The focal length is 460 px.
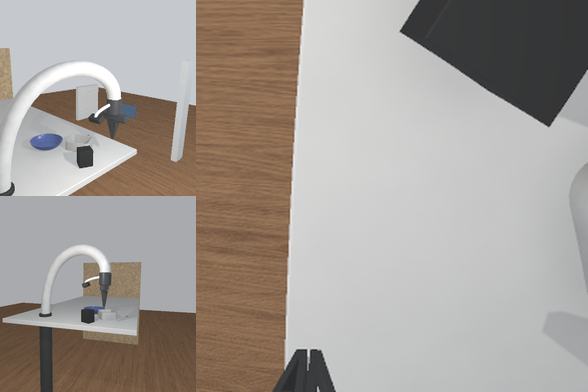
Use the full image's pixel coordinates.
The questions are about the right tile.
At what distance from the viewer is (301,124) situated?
0.228 meters

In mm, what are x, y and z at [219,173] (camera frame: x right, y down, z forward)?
(-391, -53, 986)

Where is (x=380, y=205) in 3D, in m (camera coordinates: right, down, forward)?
(-0.006, 0.005, 0.249)

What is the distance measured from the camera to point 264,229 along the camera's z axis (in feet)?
3.440

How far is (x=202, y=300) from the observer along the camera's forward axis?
3.647ft

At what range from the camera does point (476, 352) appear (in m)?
0.295

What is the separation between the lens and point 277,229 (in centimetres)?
105.1

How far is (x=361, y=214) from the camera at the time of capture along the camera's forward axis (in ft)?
0.819

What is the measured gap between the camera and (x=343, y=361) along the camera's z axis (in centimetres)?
28.9

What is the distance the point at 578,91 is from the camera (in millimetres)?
233

